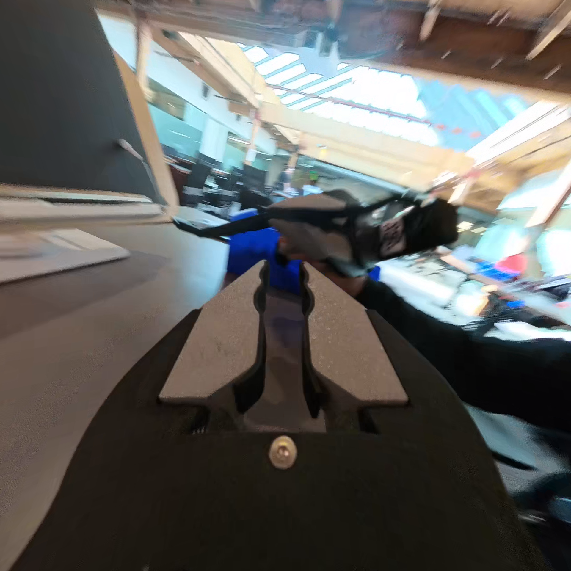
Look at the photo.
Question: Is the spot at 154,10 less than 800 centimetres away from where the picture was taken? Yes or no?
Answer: yes

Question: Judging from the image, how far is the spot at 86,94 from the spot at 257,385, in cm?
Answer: about 39.6 centimetres

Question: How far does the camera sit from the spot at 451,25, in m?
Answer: about 3.063 metres

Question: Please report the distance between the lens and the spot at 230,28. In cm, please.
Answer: about 392.1 centimetres

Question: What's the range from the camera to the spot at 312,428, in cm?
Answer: about 20.1 centimetres

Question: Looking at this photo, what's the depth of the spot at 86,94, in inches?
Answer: about 11.0 inches

